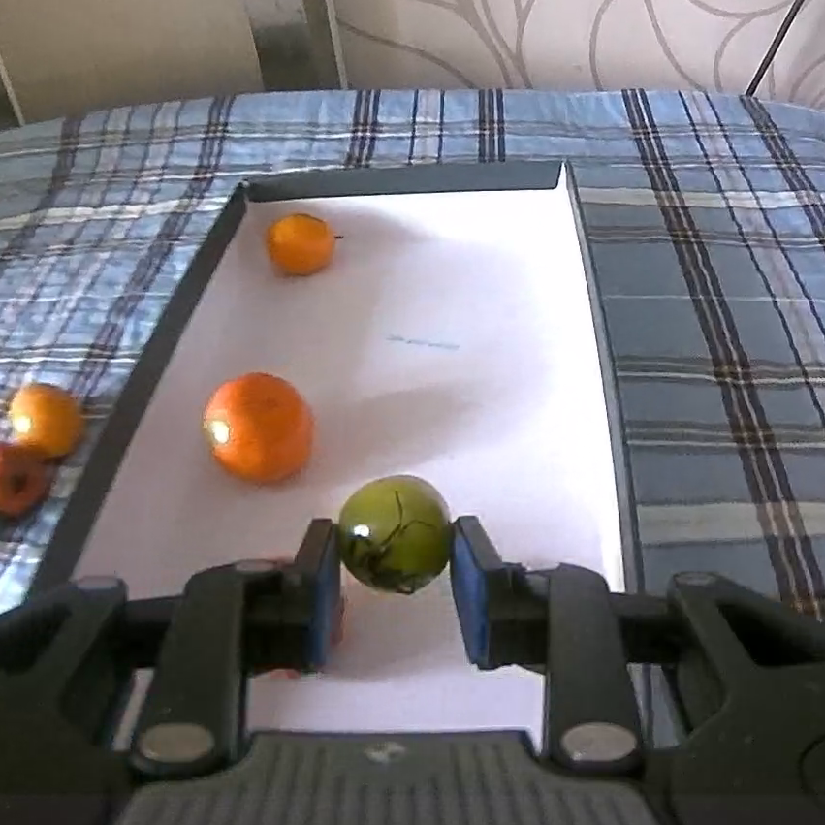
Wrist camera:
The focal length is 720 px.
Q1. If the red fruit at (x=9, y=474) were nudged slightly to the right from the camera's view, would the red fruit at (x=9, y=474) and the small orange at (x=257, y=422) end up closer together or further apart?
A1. closer together

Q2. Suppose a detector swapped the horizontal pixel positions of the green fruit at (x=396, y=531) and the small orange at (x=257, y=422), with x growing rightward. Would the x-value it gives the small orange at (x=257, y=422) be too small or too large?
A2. too large

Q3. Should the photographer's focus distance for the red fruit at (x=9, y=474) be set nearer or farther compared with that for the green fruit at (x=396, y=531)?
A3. farther

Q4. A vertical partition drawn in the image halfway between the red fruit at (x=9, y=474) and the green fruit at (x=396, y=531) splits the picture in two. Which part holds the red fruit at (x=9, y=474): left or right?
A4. left

